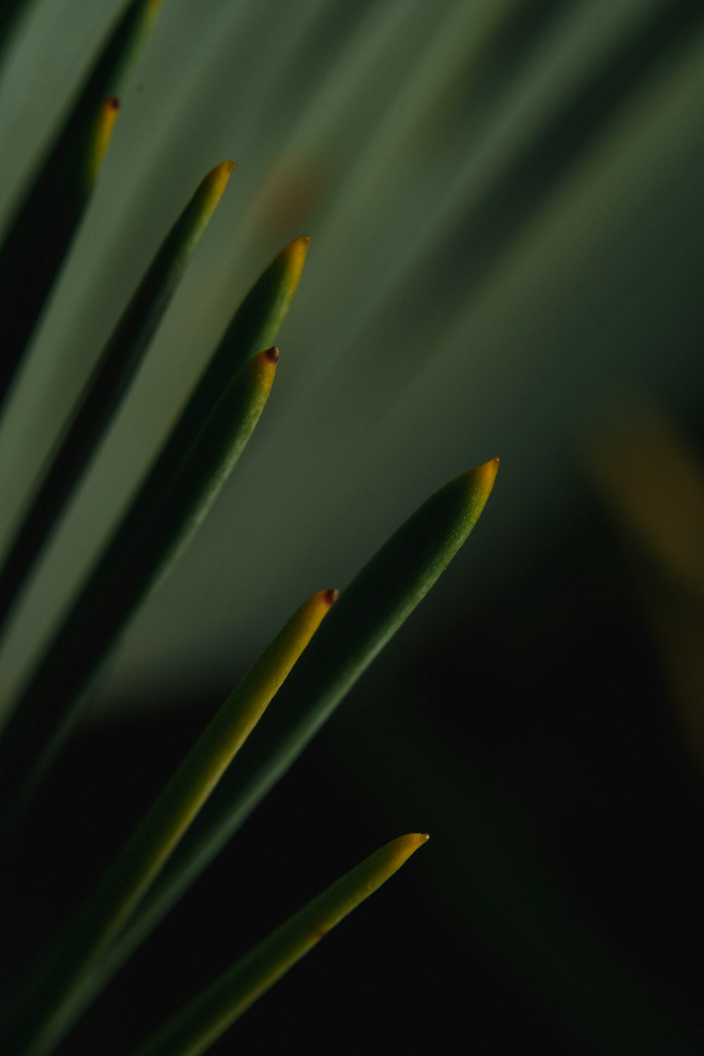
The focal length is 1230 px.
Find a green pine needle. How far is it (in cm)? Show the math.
Position in the image: (322, 682)
Edges: (98, 986), (495, 458)
Size in the image = sqrt((495 - 98)^2 + (986 - 458)^2) = 661 px
Physical size ≈ 1.6 cm
Depth = focal length * physical size / size in the image = 1230 * 1.6 / 661 = 3.0 cm
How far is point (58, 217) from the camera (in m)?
0.033
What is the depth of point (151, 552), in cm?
3.2
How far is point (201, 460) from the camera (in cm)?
3.0
